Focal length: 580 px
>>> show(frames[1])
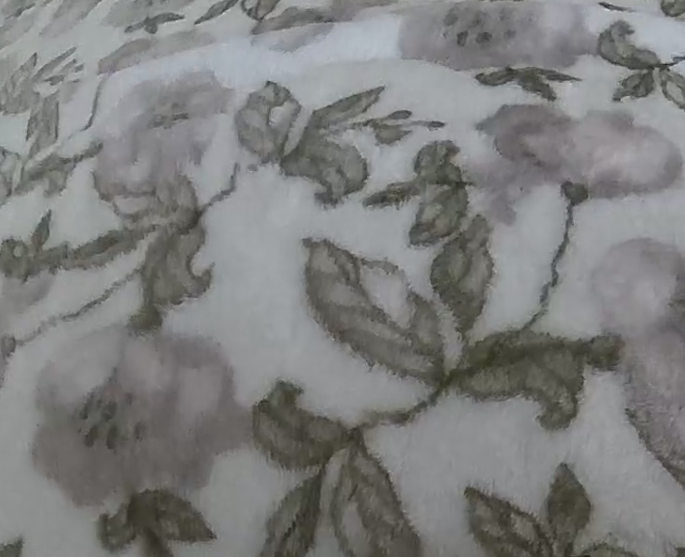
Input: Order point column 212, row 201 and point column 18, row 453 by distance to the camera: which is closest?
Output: Point column 18, row 453.
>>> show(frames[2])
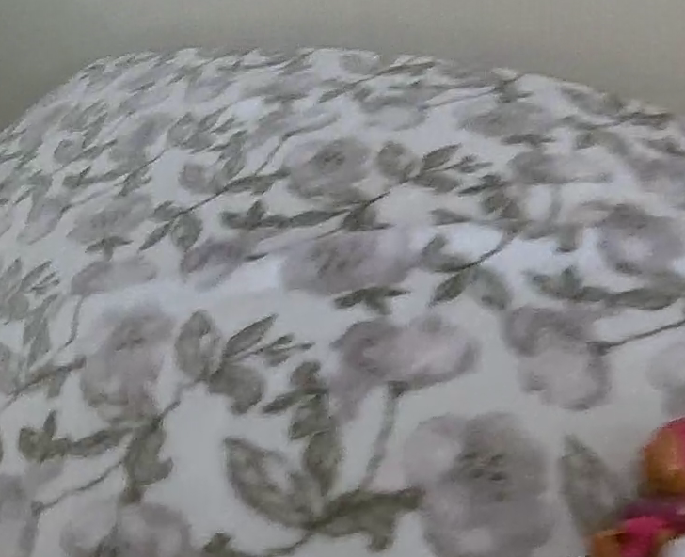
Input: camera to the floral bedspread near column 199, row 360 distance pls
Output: 301 mm.
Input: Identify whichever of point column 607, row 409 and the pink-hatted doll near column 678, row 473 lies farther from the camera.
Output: Point column 607, row 409.
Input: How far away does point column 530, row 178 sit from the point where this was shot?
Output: 370 mm.
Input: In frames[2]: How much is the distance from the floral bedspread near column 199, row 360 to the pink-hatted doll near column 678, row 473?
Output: 237 mm.
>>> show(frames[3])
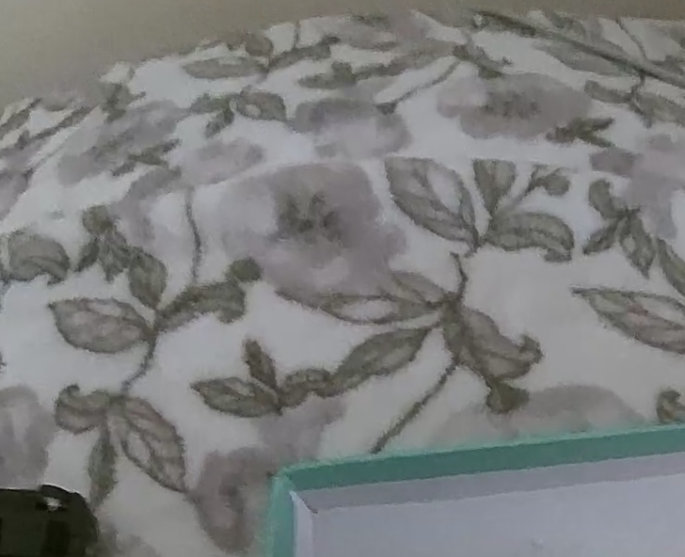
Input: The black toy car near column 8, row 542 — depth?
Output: 146 mm.
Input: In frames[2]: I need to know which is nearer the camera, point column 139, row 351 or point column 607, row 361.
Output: Point column 607, row 361.
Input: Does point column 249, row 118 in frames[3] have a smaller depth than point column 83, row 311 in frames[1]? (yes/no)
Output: No.
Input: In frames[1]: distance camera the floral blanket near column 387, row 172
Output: 188 mm.
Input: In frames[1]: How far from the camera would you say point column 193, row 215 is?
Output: 195 mm.
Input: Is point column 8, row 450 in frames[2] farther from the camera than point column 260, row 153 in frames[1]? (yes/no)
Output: Yes.
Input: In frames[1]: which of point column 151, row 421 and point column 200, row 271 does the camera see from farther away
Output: Point column 200, row 271.
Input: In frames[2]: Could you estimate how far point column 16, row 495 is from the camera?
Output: 265 mm.
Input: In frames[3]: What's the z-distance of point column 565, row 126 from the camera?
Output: 263 mm.
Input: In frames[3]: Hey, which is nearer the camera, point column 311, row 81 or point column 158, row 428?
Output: Point column 158, row 428.
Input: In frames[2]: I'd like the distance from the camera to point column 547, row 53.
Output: 488 mm.
